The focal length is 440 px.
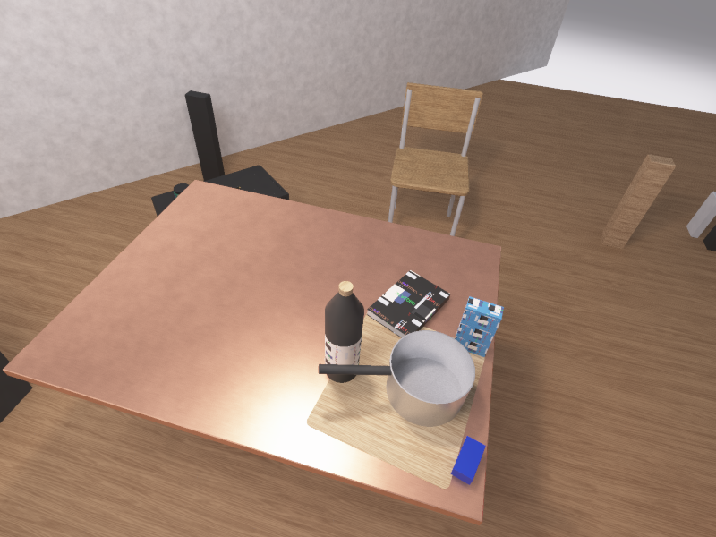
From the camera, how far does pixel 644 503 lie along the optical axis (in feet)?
5.66

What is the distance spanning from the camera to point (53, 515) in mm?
1583

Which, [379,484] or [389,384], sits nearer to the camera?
[379,484]

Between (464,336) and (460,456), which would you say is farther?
(464,336)

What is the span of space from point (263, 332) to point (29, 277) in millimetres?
1938

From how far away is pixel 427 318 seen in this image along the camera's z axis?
1241 millimetres

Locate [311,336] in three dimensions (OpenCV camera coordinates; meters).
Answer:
(-0.129, 0.186, 1.205)

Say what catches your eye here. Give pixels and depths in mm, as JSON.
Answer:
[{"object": "book", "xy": [408, 304], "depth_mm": 1273}, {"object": "box", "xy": [468, 460], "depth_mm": 953}, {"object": "pot", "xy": [422, 376], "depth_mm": 1128}]

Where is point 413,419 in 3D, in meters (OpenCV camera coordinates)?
(0.129, 0.354, 1.026)

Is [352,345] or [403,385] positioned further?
[403,385]

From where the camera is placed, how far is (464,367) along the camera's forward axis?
1.08m

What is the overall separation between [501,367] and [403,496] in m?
1.36

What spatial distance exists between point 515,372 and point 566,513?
621 mm

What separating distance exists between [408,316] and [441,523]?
0.92m

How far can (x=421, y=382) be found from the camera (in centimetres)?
111.5

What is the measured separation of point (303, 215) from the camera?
1.58 meters

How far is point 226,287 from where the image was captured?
51.74 inches

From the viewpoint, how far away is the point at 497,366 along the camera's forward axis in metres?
2.14
